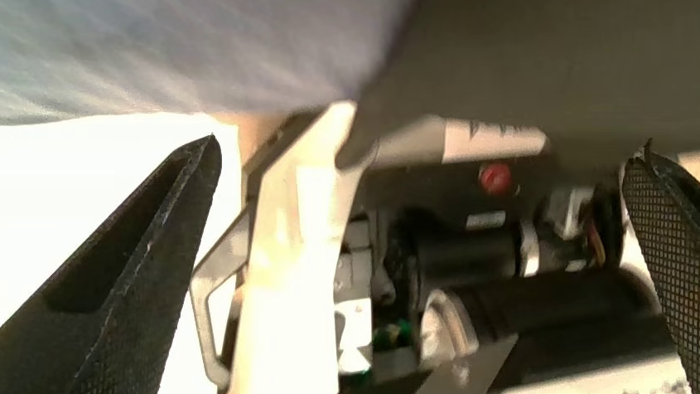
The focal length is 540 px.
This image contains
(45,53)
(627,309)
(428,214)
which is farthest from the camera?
(428,214)

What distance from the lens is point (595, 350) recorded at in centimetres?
34.0

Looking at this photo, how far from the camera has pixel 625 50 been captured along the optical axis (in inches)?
5.82

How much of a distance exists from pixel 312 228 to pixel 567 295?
9.01 inches

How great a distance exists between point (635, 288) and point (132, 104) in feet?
1.317

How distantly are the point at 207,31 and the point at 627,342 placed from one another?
33.7 cm

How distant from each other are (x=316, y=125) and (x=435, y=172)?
0.121 m

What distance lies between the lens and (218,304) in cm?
56.2

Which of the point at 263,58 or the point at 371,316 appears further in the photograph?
the point at 371,316

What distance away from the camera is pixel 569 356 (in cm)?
33.4

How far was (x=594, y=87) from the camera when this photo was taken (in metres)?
0.162

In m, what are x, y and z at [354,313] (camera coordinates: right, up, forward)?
(0.005, -0.124, 0.585)

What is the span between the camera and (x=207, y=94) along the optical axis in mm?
161

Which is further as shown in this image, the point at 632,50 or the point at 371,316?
the point at 371,316

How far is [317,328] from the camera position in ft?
1.823

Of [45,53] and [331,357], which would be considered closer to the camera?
[45,53]

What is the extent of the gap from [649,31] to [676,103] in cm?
4.0

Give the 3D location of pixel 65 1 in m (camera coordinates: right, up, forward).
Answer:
(-0.062, 0.043, 0.120)

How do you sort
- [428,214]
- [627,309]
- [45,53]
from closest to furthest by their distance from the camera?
[45,53], [627,309], [428,214]

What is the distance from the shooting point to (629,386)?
0.309 m

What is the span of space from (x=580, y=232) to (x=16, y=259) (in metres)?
0.719

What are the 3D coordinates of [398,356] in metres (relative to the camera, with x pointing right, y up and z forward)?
(0.058, -0.192, 0.654)

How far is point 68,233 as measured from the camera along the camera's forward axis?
0.721 metres
